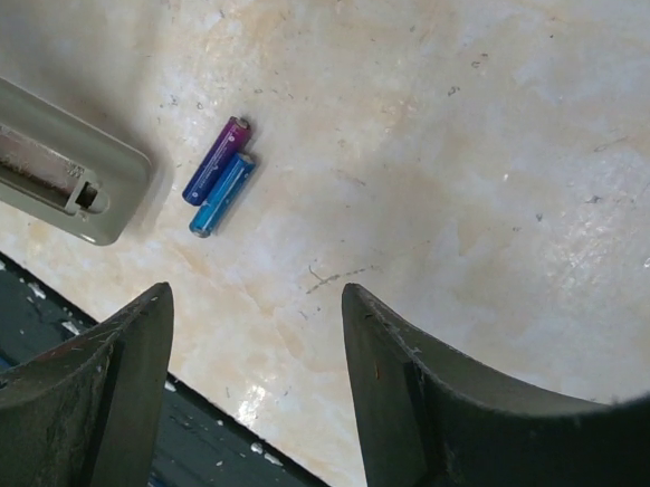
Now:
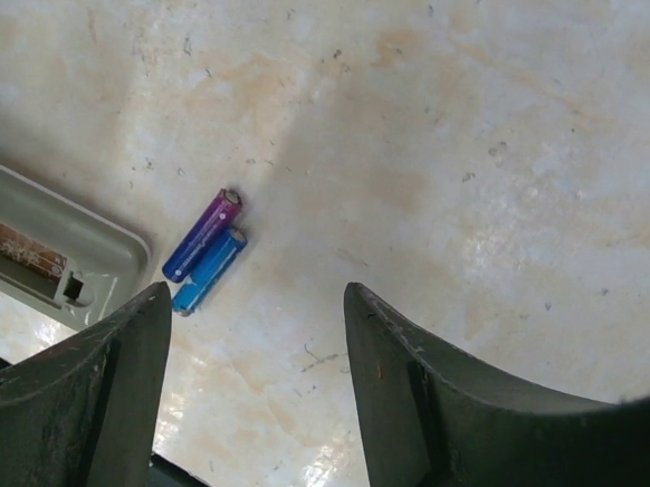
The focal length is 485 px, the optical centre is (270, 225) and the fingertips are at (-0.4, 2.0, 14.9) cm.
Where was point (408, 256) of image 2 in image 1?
[400, 172]
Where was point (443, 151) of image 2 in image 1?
[429, 67]
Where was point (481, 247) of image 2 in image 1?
[469, 159]
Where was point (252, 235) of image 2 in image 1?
[261, 160]
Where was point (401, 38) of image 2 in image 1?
out of view
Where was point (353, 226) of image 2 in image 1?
[349, 146]
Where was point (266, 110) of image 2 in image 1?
[271, 42]
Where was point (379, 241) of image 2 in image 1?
[373, 160]
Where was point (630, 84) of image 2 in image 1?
out of view
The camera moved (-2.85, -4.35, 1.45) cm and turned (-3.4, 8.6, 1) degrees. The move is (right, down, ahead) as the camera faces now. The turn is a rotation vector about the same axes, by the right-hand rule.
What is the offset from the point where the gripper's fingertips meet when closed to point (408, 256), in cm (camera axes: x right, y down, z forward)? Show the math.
Match in image 1: (400, 172)
Lens distortion: small
With the camera's turn undone = (400, 172) rotated by (3.4, -8.6, -1) degrees = (324, 143)
Shift in y = 143 - 256 = -113 px
Pixels from centre = 143 - 225 = -82 px
Depth = (focal length × move down - pixels from centre × move ahead) / shift = (485 × (-4.35) - (-82) × 1.45) / (-113) = (-2109.75 - (-118.9)) / (-113) = -1990.85 / (-113) = 17.6 cm
Right of the camera = (x - centre x) × depth / focal length = (408 - 270) × 17.6 / 485 = 5.0 cm
Down from the camera = (y - centre y) × depth / focal length = (256 - 225) × 17.6 / 485 = 1.1 cm
From the fingertips = (right, down, depth) - fingertips = (5.0, 1.1, 17.6) - (-0.4, 2.0, 14.9) = (5.4, -0.9, 2.7) cm
Would closing now pinch that exact spot? no
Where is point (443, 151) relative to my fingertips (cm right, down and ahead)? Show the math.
Match in image 1: (429, 67)
Lens distortion: small
With the camera's turn undone = (429, 67) rotated by (3.4, -8.6, -1) degrees = (351, 39)
Shift in y = 39 - 151 = -112 px
Pixels from centre = 39 - 225 = -186 px
Depth = (focal length × move down - pixels from centre × move ahead) / shift = (485 × (-4.35) - (-186) × 1.45) / (-112) = (-2109.75 - (-269.7)) / (-112) = -1840.05 / (-112) = 16.4 cm
Right of the camera = (x - centre x) × depth / focal length = (443 - 270) × 16.4 / 485 = 5.8 cm
Down from the camera = (y - centre y) × depth / focal length = (151 - 225) × 16.4 / 485 = -2.5 cm
From the fingertips = (right, down, depth) - fingertips = (5.8, -2.5, 16.4) - (-0.4, 2.0, 14.9) = (6.2, -4.5, 1.5) cm
Would closing now pinch that exact spot? no
